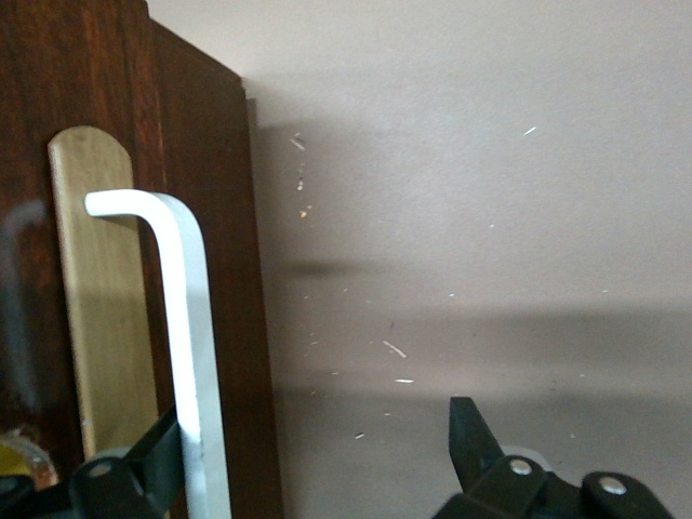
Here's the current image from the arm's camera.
Which one is deeper in the image, pixel (325, 107) or pixel (225, 401)?
Answer:
pixel (325, 107)
How much distance separates the camera from pixel (449, 158) (cm)?
Answer:
approx. 24.3cm
i need the depth for pixel (210, 68)
Measure in cm.
Answer:
approx. 23.3cm
Distance from pixel (225, 401) to pixel (449, 158) (cm)?
Answer:
approx. 18.5cm
How far from pixel (627, 258) is pixel (210, 68) (cm)?
Answer:
approx. 25.0cm
Estimate the distance that separates pixel (325, 107) and pixel (391, 157). Measure in cm.
Answer:
approx. 5.3cm
What distance separates pixel (466, 371) from the camera (cm)?
Answer:
approx. 25.1cm
